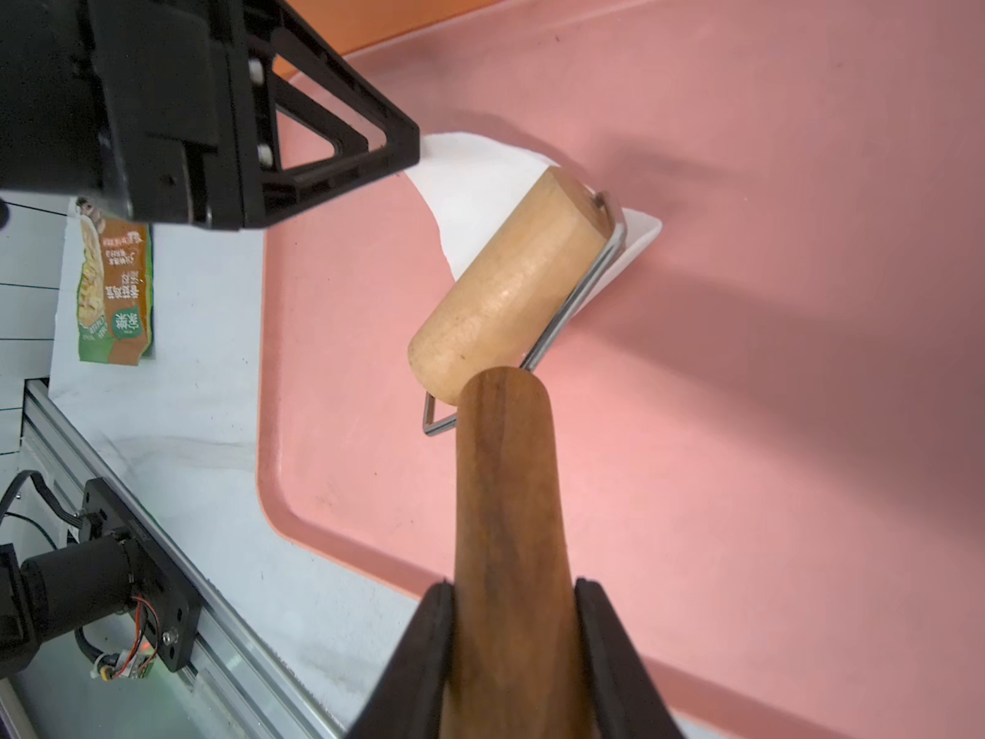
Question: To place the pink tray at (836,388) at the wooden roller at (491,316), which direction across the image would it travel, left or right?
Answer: Left.

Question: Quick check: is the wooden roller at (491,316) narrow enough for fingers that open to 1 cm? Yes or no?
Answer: No.

